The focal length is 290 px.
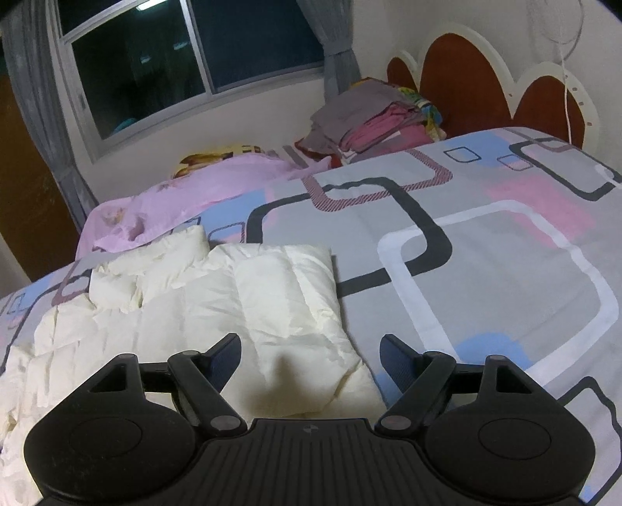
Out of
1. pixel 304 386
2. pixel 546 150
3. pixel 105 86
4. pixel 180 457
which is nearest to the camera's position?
pixel 180 457

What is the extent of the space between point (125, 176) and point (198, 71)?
808 millimetres

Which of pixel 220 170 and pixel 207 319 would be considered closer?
pixel 207 319

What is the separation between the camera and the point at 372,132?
1150 millimetres

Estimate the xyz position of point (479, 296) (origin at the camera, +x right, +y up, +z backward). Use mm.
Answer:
(165, -28, -253)

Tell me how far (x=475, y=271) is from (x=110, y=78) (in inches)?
81.34

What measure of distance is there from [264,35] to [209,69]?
39.5 cm

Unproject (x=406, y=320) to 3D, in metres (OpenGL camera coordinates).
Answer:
(0.086, -0.048, -0.255)

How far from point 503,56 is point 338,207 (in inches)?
41.91

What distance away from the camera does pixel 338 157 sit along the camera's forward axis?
124.8 cm

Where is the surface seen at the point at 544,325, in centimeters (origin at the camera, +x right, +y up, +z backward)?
(21.7, -5.4, -20.3)

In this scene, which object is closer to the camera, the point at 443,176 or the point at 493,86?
the point at 443,176

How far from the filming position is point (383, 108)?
1.138 m

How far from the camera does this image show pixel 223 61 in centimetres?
136.1

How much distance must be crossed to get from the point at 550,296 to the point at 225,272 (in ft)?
1.172

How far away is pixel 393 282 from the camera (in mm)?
294

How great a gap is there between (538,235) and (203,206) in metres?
0.589

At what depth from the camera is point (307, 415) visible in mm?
187

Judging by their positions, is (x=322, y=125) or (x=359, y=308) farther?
(x=322, y=125)

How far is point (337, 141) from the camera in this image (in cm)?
123.7

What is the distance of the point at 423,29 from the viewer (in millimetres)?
1067

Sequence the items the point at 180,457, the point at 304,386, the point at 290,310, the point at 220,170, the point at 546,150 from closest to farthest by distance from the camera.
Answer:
1. the point at 180,457
2. the point at 304,386
3. the point at 290,310
4. the point at 546,150
5. the point at 220,170

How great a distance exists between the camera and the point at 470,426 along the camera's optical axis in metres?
0.050
